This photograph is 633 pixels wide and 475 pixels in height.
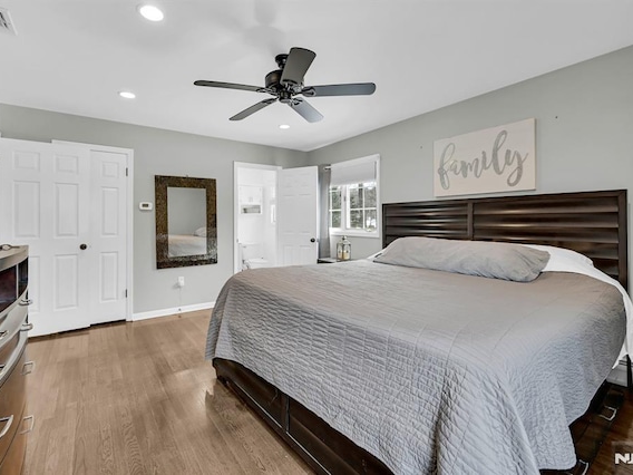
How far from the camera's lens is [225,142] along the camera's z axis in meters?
4.94

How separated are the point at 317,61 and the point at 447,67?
106cm

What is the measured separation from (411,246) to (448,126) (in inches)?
56.2

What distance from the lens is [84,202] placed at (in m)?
3.90

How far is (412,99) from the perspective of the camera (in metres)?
3.35

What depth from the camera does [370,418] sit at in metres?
1.23

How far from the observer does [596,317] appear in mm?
1593

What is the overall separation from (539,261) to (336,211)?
313 centimetres

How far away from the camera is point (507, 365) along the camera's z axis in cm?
102

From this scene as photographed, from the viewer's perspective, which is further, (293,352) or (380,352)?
(293,352)

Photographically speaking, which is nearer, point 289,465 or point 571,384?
point 571,384

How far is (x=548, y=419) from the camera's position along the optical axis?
1093 millimetres

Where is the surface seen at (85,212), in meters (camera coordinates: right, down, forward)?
(-2.68, -0.29, 3.91)

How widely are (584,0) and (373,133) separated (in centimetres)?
268

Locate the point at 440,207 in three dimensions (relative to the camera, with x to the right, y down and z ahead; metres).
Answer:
(1.35, -0.32, 3.55)

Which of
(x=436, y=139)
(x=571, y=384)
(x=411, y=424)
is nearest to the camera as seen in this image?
(x=411, y=424)

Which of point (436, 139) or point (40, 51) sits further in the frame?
point (436, 139)

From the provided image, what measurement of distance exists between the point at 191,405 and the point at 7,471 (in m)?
1.08

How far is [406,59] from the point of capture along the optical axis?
255 centimetres

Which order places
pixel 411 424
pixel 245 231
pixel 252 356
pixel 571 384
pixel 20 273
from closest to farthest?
pixel 411 424, pixel 571 384, pixel 20 273, pixel 252 356, pixel 245 231

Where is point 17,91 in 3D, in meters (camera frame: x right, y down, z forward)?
(-2.87, -1.40, 3.26)

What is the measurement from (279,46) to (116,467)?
8.93ft

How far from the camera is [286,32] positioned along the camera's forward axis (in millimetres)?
2213
